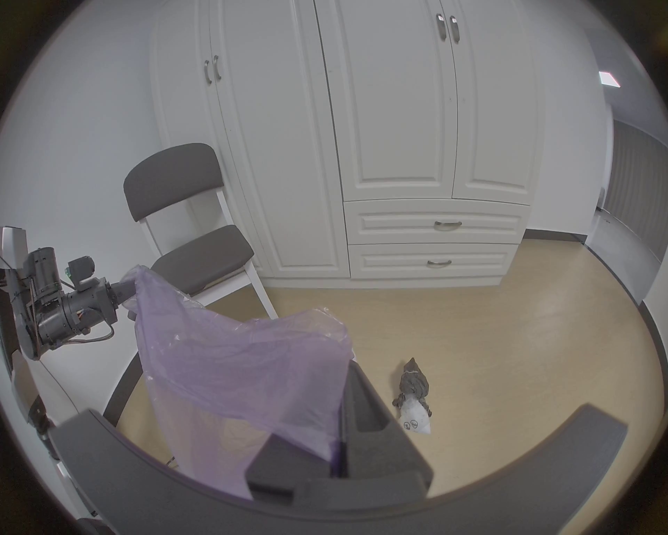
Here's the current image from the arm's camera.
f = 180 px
Input: So how far away from us is the spot at x=420, y=298 in this picture in centimeters?
Output: Looking through the camera, the spot at x=420, y=298 is about 78.8 cm away.
Input: What's the camera depth reading for the spot at x=421, y=161 in centimeters?
Output: Along the camera's viewing axis, the spot at x=421, y=161 is 50.4 cm out.
Input: What distance separates the spot at x=457, y=192 from the camera in centimeters?
Output: From where the picture was taken, the spot at x=457, y=192 is about 53.7 cm away.
Input: Figure out the depth difference between the spot at x=177, y=194 and the closer spot at x=476, y=393
In centimeters, please.
Output: The distance from the camera to the spot at x=177, y=194 minus the distance to the spot at x=476, y=393 comes out to 9.0 cm.
